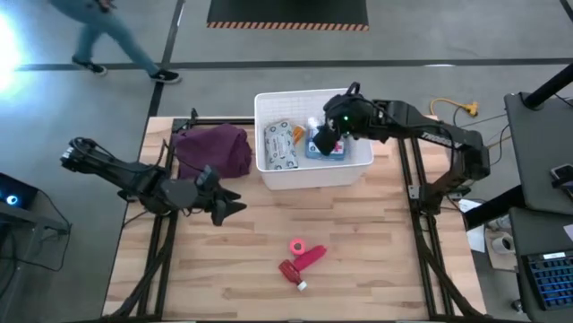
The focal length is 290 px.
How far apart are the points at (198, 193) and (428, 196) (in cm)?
68.7
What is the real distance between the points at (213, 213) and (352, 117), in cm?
37.8
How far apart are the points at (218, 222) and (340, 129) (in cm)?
37.7
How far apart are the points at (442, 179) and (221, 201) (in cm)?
62.3
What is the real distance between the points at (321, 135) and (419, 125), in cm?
22.6
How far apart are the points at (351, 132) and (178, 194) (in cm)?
42.2
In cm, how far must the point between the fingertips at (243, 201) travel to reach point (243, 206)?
3.1
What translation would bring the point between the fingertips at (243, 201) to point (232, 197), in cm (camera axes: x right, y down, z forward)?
-3.1, -0.8, 1.2
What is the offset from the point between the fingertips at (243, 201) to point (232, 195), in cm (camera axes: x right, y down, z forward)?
-3.1, -1.6, 0.9
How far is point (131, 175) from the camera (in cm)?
64.3
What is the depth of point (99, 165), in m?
0.660
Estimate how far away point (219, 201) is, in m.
0.663
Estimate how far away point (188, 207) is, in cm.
69.1
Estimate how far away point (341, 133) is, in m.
0.739
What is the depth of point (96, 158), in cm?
66.8
